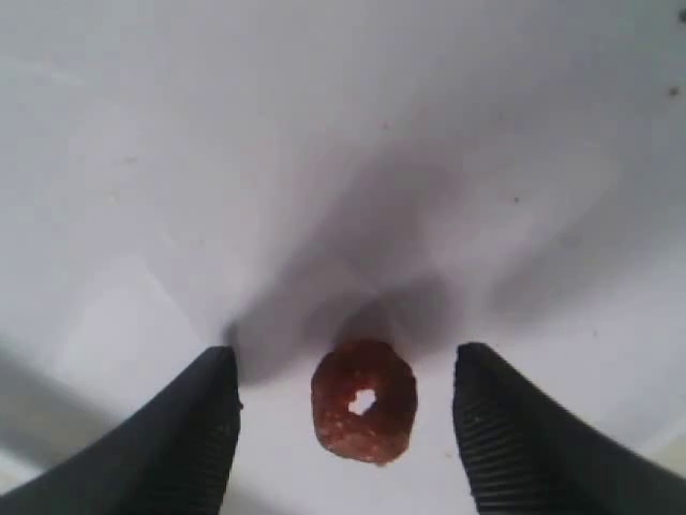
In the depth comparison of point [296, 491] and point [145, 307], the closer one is point [145, 307].
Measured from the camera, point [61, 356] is 119 mm away.
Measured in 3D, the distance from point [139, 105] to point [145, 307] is 44 mm.
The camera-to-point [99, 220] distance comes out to 108 mm.
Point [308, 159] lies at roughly 109 mm from the camera.
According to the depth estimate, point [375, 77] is 104 mm from the camera.
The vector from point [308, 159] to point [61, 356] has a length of 71 mm.
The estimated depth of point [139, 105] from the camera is 100 mm.
